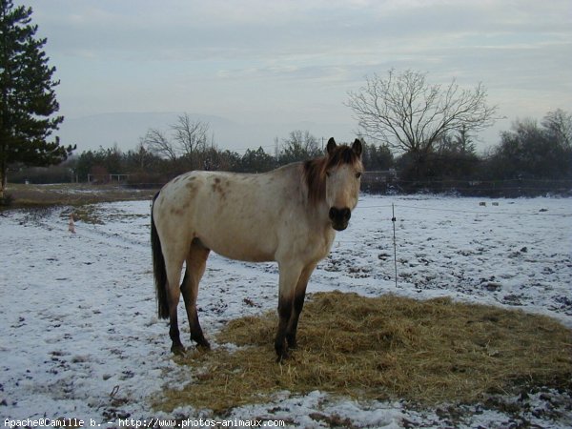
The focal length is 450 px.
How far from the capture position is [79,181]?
160ft

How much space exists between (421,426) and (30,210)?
75.2 ft

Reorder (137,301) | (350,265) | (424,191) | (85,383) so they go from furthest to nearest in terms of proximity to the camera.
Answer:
1. (424,191)
2. (350,265)
3. (137,301)
4. (85,383)

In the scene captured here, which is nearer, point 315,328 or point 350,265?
point 315,328

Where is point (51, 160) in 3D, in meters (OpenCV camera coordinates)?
(-12.61, -2.90, 24.23)

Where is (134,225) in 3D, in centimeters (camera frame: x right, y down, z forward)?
(-517, 37, 1539)

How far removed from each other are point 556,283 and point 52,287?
314 inches

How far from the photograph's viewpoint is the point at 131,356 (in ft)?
14.7

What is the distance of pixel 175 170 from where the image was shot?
35.4 metres

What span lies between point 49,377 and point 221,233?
6.60ft

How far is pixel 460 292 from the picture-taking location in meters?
6.93

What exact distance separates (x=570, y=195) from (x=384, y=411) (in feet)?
67.3

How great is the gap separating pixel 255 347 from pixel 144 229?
1079 cm

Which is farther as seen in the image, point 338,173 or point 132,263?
point 132,263

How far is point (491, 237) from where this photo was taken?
34.6ft

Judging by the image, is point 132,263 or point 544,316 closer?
point 544,316

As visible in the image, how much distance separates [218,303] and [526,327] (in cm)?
389

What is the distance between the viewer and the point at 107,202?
24.4 m

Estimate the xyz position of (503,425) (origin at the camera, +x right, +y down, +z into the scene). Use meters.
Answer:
(1.52, 1.48, 3.14)

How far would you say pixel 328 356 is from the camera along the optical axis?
4.39 metres

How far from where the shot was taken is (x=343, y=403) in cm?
345

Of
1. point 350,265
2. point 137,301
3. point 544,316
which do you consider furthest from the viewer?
point 350,265

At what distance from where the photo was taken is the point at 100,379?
3930 mm
